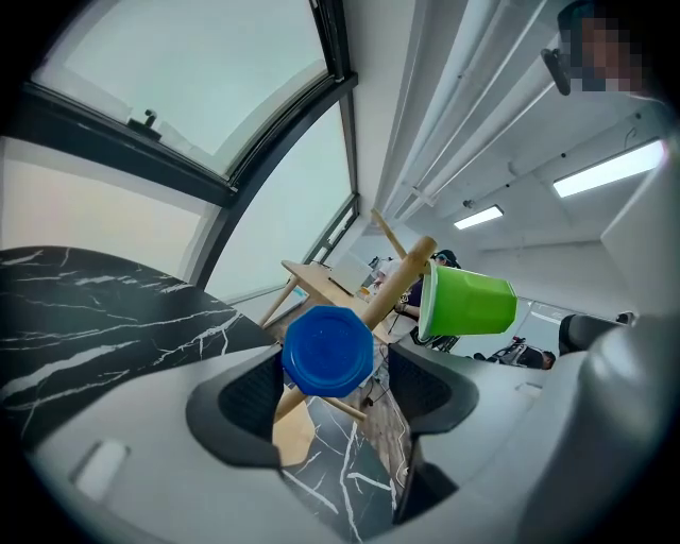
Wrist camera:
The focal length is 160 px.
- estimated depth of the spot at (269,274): 166 centimetres
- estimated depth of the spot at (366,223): 334 centimetres
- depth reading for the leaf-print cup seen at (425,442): not in view
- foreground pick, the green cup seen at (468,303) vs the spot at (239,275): the green cup seen at (468,303)
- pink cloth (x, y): not in frame
